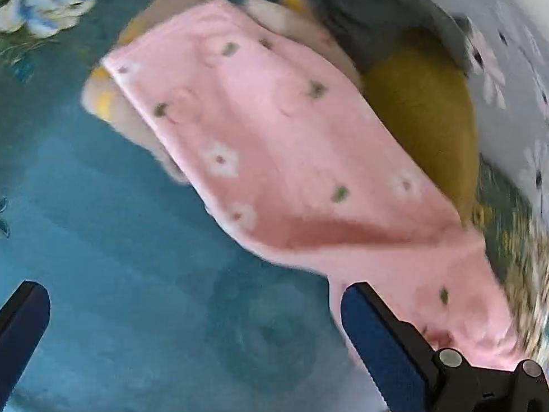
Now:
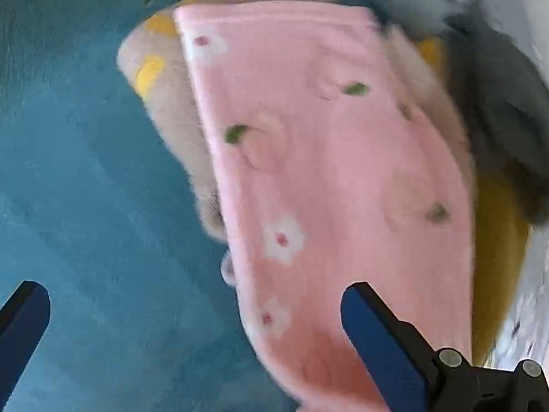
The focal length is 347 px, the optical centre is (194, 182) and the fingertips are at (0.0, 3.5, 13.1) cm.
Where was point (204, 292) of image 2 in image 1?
[202, 230]
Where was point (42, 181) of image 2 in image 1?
[66, 196]
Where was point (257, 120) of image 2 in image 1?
[173, 97]
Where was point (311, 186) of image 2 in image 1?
[226, 119]
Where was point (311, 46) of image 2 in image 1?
[191, 39]
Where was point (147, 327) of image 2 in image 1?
[173, 270]
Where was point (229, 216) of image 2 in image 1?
[178, 159]
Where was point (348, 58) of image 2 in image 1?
[218, 33]
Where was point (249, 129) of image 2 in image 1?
[168, 104]
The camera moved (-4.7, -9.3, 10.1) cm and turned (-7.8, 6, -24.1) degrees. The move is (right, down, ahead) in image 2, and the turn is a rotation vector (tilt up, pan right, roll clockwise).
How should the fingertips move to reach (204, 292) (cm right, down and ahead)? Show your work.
In image 1: (202, 230)
Lens distortion: small
Without the rotation = (202, 230) rotated by (7.8, -6, 24.1) degrees = (156, 175)
Disparity in y = 175 − 292 = -117 px
Pixels from centre = 175 − 182 = -7 px
Depth = (focal length × move down − pixels from centre × move ahead) ÷ disparity = (347 × (-9.3) − (-7) × 10.1) ÷ (-117) = (-3227.1 − (-70.7)) ÷ (-117) = -3156.4 ÷ (-117) = 27.0 cm
Right of the camera ≈ 0.9 cm
Down from the camera ≈ 8.8 cm
From the fingertips = (right, down, depth) − fingertips = (0.9, 8.8, 27.0) − (0.0, 3.5, 13.1) = (0.9, 5.3, 13.9) cm
Would the fingertips close on that exact spot? no
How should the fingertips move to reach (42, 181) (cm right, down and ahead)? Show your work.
In image 1: (66, 196)
Lens distortion: small
Without the rotation = (66, 196) rotated by (7.8, -6, 24.1) degrees = (38, 85)
Disparity in y = 85 − 181 = -96 px
Pixels from centre = 85 − 182 = -97 px
Depth = (focal length × move down − pixels from centre × move ahead) ÷ disparity = (347 × (-9.3) − (-97) × 10.1) ÷ (-96) = (-3227.1 − (-979.7)) ÷ (-96) = -2247.4 ÷ (-96) = 23.4 cm
Right of the camera ≈ -11.0 cm
Down from the camera ≈ -0.1 cm
From the fingertips = (right, down, depth) − fingertips = (-11.0, -0.1, 23.4) − (0.0, 3.5, 13.1) = (-11.0, -3.6, 10.3) cm
Would the fingertips close on that exact spot? no
